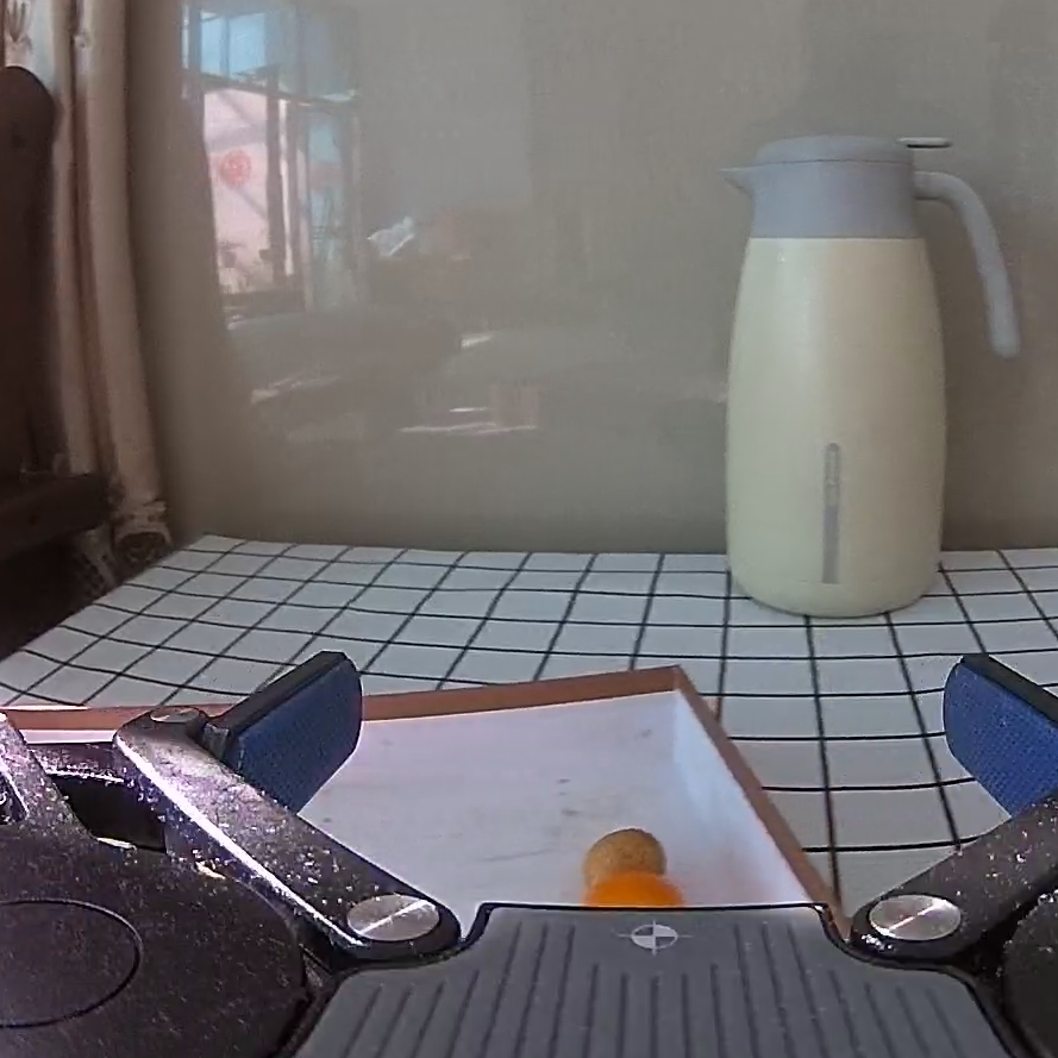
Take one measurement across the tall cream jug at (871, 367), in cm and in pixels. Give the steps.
Physical size ≈ 26.5 cm
Opposite edges: (871, 138), (872, 613)
Apparent size = √((872 − 871)² + (613 − 138)²) = 475 px
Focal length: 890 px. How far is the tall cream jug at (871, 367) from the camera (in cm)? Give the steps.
Distance from the camera = focal length × physical size ÷ apparent size = 890 × 26.5 ÷ 475 = 49.7 cm
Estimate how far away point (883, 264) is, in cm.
46.5
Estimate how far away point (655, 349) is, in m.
0.619
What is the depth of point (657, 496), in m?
0.639
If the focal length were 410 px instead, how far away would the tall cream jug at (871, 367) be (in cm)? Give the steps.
Distance from the camera = focal length × physical size ÷ apparent size = 410 × 26.5 ÷ 475 = 22.9 cm
